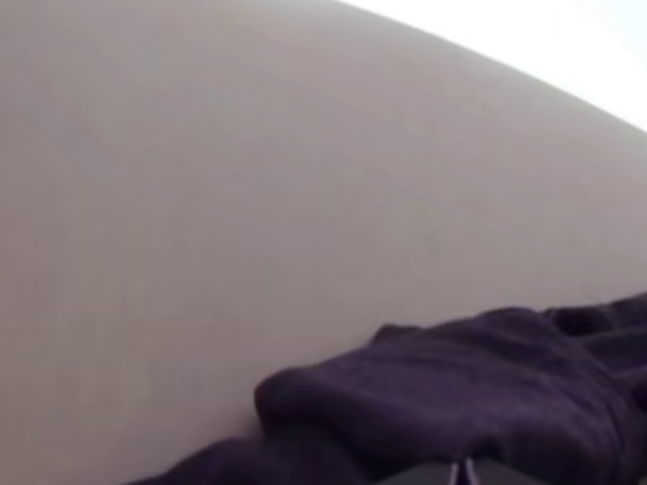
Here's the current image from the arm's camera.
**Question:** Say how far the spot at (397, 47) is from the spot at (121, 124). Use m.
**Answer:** About 0.213 m.

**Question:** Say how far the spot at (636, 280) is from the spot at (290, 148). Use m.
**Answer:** About 0.301 m.

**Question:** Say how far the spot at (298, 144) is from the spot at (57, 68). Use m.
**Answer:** About 0.145 m.

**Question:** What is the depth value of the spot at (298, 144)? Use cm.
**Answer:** About 32.1 cm.

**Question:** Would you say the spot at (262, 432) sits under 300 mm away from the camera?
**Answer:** Yes.

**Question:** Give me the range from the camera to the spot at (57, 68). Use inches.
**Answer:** About 10.8 in.

